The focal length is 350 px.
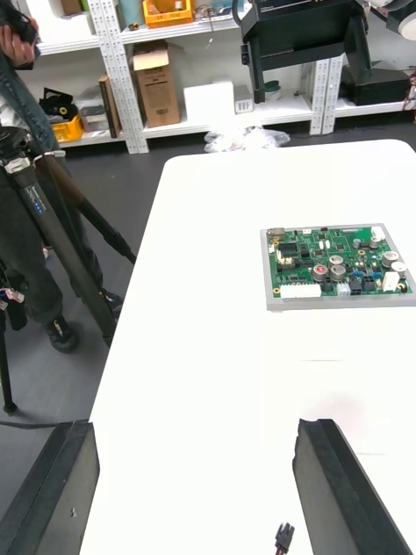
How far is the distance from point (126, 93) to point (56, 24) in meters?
0.584

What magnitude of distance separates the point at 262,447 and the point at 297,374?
127mm

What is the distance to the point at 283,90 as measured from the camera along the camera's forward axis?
9.445 feet

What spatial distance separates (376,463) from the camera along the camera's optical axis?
44.6 centimetres

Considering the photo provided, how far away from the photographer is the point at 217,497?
1.428 feet

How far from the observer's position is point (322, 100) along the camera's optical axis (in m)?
2.597

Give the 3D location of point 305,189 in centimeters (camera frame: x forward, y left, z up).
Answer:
(92.7, -26.3, 23.8)

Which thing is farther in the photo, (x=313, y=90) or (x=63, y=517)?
(x=313, y=90)

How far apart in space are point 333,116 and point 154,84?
4.579ft

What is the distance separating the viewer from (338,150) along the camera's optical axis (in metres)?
1.077

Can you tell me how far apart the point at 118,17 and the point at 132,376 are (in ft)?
8.192

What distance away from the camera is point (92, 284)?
817 millimetres

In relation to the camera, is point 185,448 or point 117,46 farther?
point 117,46

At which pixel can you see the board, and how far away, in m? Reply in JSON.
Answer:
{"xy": [339, 264], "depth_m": 0.484}

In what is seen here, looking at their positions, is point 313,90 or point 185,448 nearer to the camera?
point 185,448

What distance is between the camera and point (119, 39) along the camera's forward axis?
7.308 feet

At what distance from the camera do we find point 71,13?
227.5cm

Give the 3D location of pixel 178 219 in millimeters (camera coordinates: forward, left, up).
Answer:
(895, 76, 152)

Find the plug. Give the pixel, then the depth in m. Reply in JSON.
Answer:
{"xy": [283, 538], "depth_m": 0.395}
